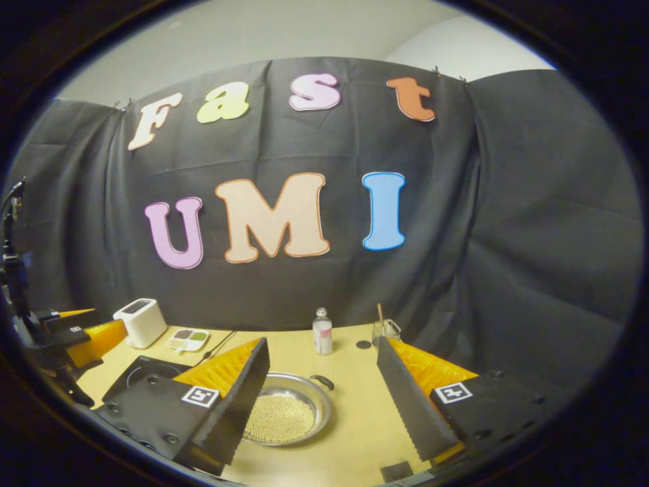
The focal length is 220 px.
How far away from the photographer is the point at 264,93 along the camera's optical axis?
61.7cm

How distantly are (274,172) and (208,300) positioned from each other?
2.003ft

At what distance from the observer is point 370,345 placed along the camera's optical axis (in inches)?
26.28

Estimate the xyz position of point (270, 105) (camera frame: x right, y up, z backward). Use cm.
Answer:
(-19.6, 58.2, -63.4)

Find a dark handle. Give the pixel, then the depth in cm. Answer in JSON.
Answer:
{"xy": [323, 381], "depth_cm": 46.9}

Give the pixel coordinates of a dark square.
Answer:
(395,471)

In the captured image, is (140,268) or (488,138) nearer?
(488,138)

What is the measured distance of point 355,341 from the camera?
70.8 cm

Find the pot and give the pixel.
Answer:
[289, 416]

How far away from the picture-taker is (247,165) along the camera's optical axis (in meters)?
0.670

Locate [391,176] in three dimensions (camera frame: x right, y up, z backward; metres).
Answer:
(0.234, 0.266, -0.706)

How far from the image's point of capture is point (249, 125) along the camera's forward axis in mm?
642

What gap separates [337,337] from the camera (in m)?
0.743

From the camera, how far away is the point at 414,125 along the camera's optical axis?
666 millimetres

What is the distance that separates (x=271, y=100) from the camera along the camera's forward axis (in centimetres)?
63.0

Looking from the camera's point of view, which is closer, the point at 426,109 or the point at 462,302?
the point at 426,109

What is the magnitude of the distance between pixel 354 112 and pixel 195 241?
2.607 ft

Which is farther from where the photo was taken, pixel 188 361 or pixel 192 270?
pixel 192 270

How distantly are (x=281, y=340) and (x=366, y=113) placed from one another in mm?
1008

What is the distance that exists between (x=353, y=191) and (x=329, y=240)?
20.7cm
